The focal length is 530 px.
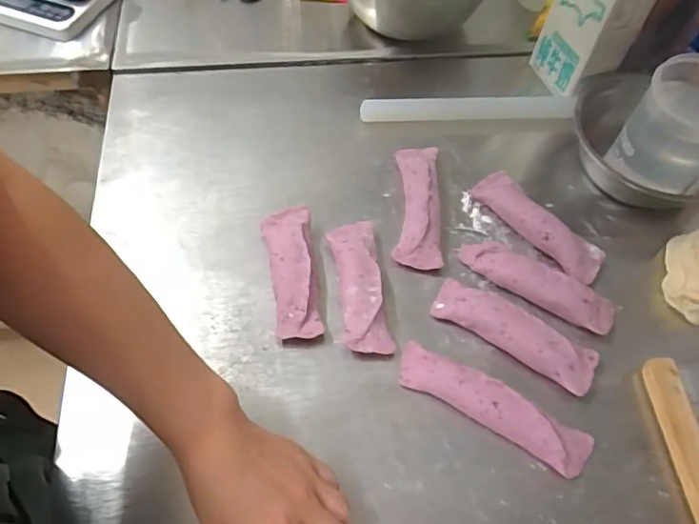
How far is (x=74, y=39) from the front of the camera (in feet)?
2.284

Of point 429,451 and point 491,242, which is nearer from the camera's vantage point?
point 429,451

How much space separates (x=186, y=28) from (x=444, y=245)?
1.557ft

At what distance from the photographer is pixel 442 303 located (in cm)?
51.1

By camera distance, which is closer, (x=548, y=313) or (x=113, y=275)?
(x=113, y=275)

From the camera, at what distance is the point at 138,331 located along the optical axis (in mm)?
330

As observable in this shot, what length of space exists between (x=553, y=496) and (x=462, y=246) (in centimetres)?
24.6

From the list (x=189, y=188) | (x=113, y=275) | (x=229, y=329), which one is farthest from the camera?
(x=189, y=188)

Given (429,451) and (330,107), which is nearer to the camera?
(429,451)

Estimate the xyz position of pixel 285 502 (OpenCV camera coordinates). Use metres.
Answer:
(-0.042, 0.159, 0.349)

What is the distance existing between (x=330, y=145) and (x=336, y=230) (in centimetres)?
13.5

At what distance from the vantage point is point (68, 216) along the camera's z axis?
0.318m

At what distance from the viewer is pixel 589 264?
0.535 meters

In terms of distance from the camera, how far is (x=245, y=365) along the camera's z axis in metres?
0.487

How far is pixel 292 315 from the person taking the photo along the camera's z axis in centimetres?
49.3

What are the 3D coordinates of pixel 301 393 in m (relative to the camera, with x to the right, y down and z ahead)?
(-0.043, 0.118, 0.473)

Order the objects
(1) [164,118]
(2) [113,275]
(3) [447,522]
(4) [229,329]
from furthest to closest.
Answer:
(1) [164,118] → (4) [229,329] → (3) [447,522] → (2) [113,275]

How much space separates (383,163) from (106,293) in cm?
37.3

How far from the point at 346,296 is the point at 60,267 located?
255mm

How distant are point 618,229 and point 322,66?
417 millimetres

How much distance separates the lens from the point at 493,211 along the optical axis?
0.574 meters

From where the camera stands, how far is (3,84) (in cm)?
69.2

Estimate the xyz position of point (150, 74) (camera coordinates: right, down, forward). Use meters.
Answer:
(-0.257, -0.242, 0.685)
